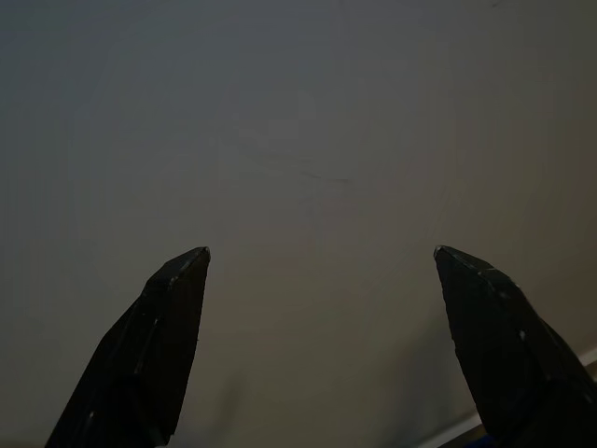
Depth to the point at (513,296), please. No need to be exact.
79 mm
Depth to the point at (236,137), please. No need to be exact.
226 mm
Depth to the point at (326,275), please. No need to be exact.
311 mm
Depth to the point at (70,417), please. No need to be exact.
63 mm
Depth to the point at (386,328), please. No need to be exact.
379 mm
